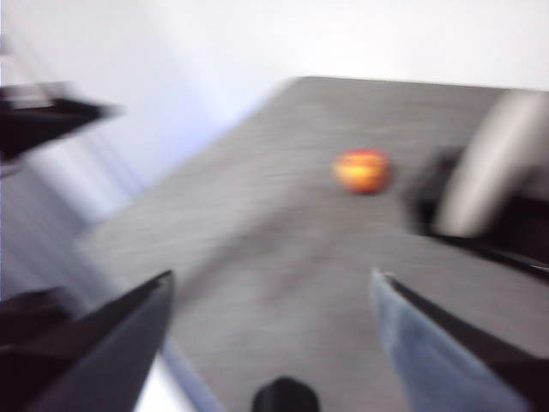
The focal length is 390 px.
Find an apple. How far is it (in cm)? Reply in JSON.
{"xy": [362, 170], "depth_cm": 61.4}
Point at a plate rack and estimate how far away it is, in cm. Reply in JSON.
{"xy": [515, 223], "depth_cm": 50.5}
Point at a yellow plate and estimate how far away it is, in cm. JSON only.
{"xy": [489, 164], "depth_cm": 37.8}
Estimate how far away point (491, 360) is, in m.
0.080
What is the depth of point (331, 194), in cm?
68.7
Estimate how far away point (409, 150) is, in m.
0.697
